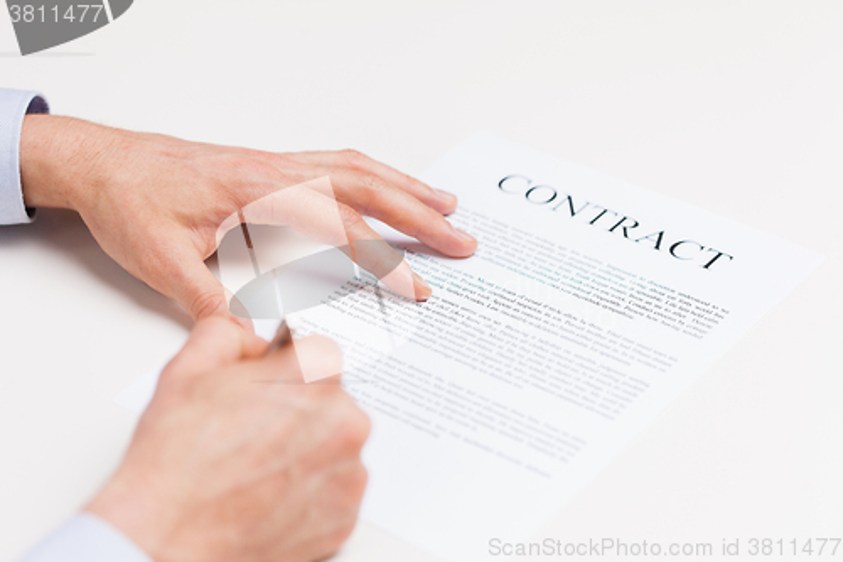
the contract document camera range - 64.5cm
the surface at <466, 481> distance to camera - 58.1cm
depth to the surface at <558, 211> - 73.8cm
